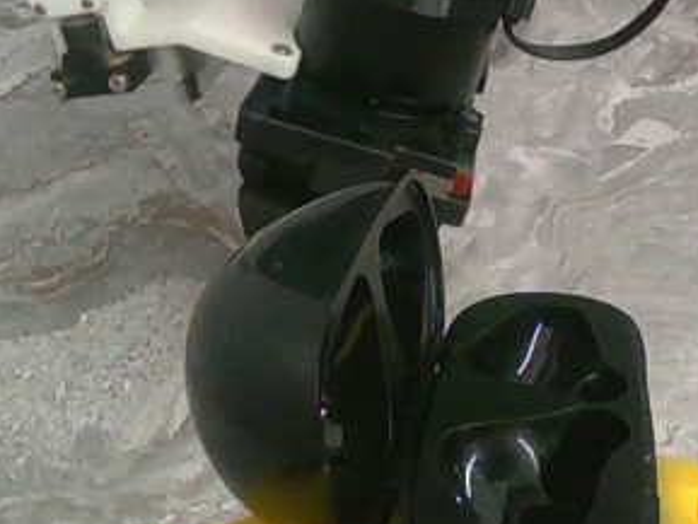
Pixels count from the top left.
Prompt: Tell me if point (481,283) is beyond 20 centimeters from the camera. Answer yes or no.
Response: yes

